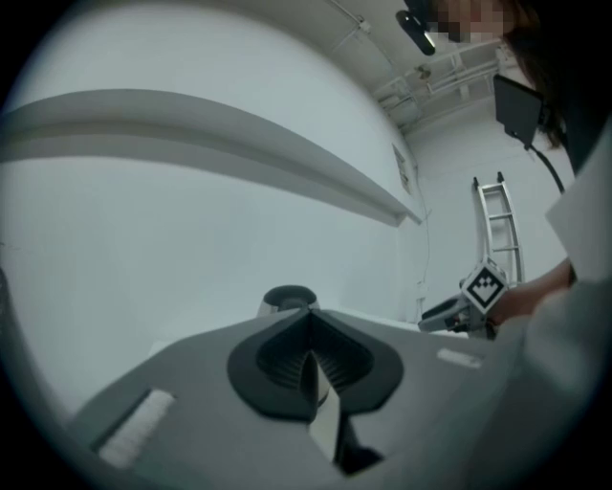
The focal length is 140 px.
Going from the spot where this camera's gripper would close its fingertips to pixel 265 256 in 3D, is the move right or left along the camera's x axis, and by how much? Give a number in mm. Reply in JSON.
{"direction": "left", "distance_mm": 161}

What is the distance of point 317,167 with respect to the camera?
644mm

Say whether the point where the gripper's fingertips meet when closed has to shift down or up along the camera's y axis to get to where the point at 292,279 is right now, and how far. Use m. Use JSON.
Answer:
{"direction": "down", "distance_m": 0.098}

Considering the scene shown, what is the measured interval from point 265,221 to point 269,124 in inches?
13.13

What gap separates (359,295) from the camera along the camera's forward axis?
0.830 m

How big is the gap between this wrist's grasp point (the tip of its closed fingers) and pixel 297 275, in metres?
0.484

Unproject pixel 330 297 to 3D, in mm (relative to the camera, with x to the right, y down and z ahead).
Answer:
(113, 274, 686)

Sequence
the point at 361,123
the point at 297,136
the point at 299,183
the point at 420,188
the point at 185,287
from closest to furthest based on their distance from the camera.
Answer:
the point at 185,287 → the point at 297,136 → the point at 299,183 → the point at 361,123 → the point at 420,188

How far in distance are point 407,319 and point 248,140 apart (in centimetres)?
196.0

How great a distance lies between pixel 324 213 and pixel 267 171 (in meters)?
0.336

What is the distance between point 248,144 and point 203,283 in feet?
1.701

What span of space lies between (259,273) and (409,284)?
1.511 meters

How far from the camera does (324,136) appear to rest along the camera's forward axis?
512 millimetres

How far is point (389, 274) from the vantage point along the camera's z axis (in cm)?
112.9

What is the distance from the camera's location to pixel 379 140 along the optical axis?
93.6 centimetres

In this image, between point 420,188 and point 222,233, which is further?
point 420,188

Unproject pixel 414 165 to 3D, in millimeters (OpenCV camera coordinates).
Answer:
(1575, -1141, 1686)

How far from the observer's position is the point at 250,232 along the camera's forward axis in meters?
0.480

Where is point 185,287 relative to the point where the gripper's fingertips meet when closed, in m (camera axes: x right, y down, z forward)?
(-0.370, 0.081, 0.229)

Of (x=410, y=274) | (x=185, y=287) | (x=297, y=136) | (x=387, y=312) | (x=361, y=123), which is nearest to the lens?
(x=185, y=287)

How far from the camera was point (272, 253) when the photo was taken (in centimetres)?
52.5

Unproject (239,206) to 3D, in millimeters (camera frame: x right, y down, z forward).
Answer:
(-236, -125, 464)

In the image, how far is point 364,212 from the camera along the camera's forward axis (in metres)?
0.954

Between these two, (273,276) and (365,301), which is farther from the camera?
(365,301)

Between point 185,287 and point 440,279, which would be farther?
point 440,279

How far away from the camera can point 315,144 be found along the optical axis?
477mm

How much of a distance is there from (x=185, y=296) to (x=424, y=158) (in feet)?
9.070
